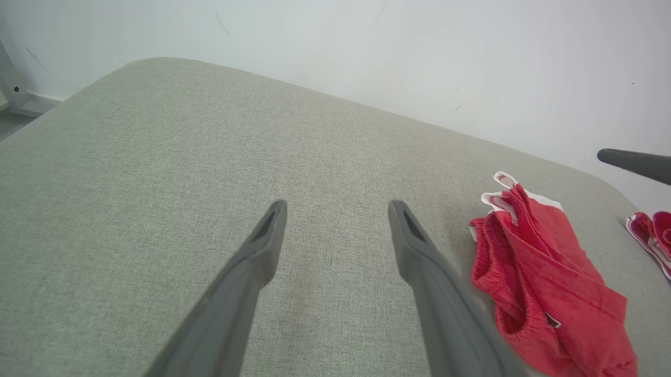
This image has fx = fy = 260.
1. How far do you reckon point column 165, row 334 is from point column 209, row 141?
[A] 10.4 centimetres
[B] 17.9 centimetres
B
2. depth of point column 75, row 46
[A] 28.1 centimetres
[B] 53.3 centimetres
B
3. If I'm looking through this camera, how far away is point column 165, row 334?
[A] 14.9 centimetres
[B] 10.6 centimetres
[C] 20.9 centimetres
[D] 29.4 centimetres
A
